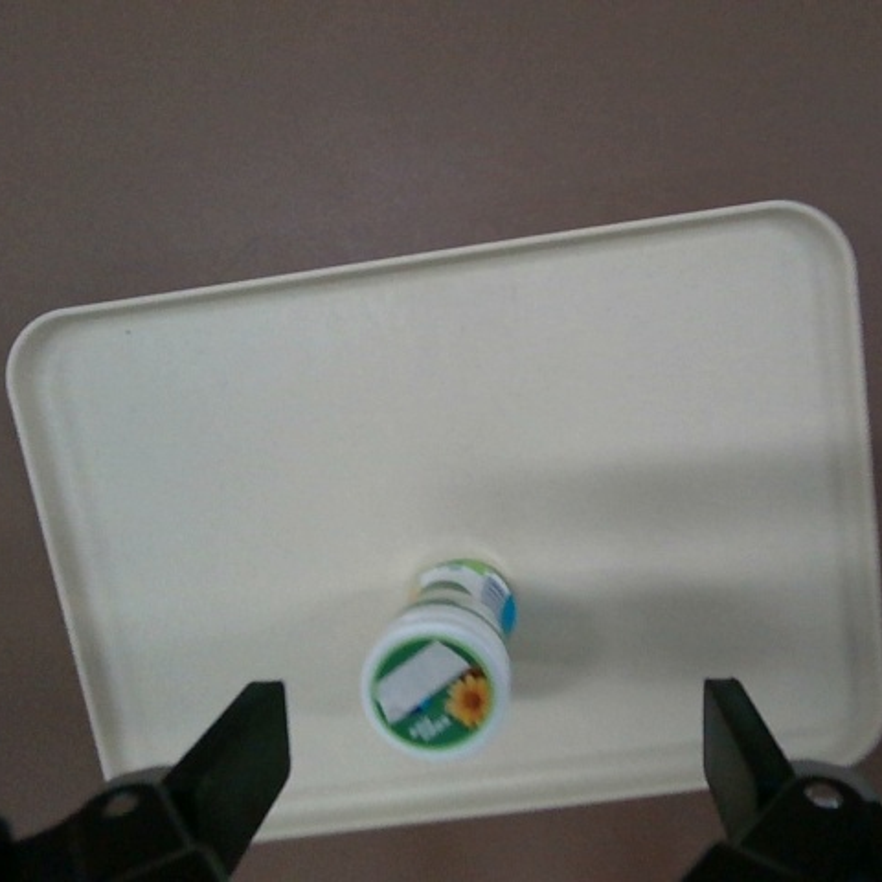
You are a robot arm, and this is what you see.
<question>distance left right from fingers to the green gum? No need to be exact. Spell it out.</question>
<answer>Left: three centimetres.</answer>
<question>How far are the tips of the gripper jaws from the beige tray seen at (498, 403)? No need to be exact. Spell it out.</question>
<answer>Nineteen centimetres.</answer>
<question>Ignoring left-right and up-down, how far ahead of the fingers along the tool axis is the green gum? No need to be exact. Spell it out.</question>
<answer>Nine centimetres.</answer>
